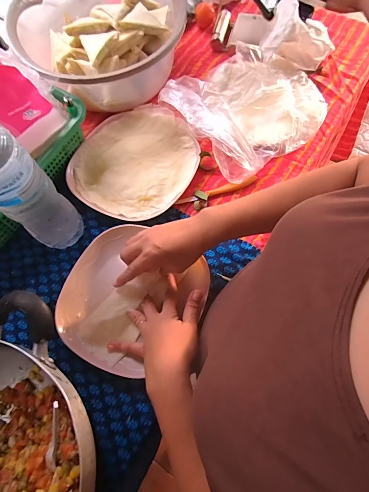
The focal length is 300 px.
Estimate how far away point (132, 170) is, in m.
0.523
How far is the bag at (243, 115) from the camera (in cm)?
53.0
